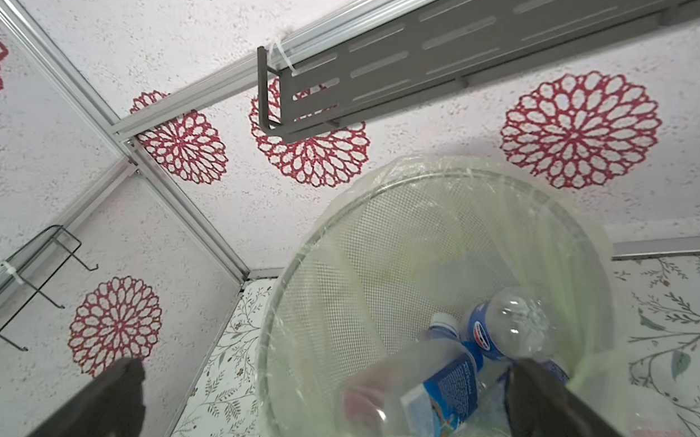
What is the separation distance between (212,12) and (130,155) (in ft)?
1.218

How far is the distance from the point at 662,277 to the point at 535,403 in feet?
1.750

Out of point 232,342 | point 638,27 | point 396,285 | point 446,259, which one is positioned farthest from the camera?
point 232,342

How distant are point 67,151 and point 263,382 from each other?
0.600 metres

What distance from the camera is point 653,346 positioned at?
1.511 feet

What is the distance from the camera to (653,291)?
49.4cm

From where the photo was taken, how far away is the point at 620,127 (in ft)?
1.524

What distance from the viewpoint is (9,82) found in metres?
0.567

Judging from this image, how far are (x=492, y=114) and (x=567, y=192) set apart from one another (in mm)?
160

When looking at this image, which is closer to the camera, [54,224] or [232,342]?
[54,224]

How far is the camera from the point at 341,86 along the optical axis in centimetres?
43.2

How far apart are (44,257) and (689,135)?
905 mm

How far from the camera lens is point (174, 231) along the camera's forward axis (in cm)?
81.8

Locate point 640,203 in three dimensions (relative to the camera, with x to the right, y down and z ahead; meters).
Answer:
(0.387, -0.023, 0.530)

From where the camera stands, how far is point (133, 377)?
92 mm

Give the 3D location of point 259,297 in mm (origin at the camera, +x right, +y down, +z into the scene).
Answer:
(-201, 156, 838)

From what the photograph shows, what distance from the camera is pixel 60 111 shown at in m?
0.629

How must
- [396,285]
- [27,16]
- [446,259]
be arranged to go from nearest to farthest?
[446,259], [396,285], [27,16]

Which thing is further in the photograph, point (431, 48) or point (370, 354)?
point (370, 354)

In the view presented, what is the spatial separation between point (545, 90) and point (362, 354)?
1.182 ft

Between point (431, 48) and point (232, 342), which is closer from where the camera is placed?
point (431, 48)

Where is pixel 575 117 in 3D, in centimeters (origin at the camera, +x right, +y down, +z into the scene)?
(27.6, -12.0, 46.9)

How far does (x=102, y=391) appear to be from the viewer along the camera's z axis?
0.265ft
